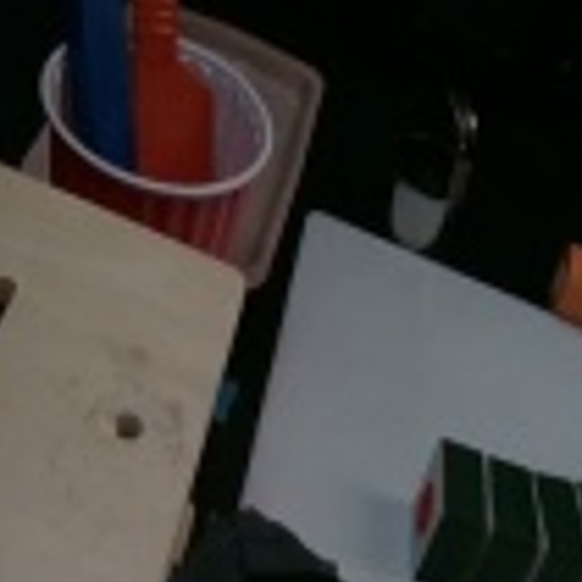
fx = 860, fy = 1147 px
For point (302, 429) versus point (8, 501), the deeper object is point (302, 429).
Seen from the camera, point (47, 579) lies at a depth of 207 mm.
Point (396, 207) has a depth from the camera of 521 mm.
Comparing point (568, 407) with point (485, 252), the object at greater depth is point (485, 252).
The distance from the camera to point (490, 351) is 480 mm.
